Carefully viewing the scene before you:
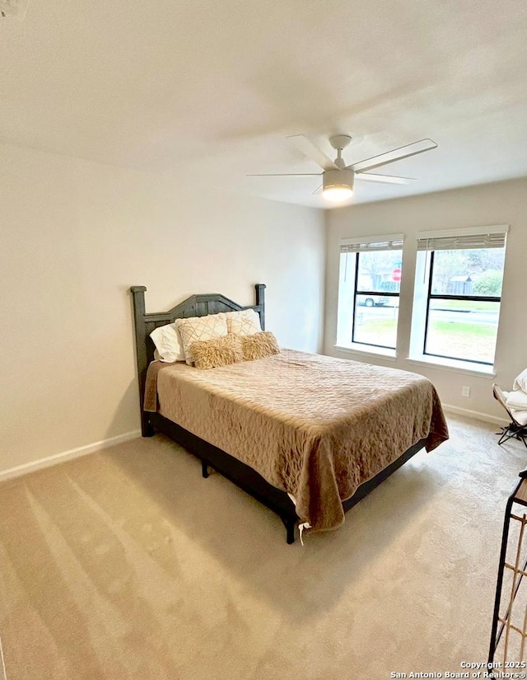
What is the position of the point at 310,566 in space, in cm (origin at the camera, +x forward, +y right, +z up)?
(188, 25, -122)

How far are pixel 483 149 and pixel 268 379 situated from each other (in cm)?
232

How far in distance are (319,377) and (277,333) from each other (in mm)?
1801

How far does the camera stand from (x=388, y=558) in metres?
1.93

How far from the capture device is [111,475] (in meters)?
2.75

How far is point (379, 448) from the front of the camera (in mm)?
2227

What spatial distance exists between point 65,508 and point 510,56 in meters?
3.44

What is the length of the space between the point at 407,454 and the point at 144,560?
1.88 meters

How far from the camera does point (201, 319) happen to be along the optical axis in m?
3.41

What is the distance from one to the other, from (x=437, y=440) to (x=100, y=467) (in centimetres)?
274

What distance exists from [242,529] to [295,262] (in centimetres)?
335

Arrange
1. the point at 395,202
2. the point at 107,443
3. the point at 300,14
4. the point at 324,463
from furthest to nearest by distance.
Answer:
1. the point at 395,202
2. the point at 107,443
3. the point at 324,463
4. the point at 300,14

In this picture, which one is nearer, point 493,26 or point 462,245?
point 493,26

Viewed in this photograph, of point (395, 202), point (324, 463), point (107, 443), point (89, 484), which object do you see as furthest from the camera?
point (395, 202)

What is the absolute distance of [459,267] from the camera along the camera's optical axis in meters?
3.94

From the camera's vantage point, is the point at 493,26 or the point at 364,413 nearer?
the point at 493,26

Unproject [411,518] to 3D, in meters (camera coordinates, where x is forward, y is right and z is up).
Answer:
(2.25, 0.95, -1.14)

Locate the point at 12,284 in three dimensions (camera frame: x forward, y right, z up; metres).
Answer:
(2.56, -1.84, 0.40)

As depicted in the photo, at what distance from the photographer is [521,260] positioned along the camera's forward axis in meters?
3.37

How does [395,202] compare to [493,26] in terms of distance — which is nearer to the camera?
[493,26]

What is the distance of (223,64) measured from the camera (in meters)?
1.54

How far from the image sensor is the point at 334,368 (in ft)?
10.2

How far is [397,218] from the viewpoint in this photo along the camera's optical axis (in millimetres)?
4211
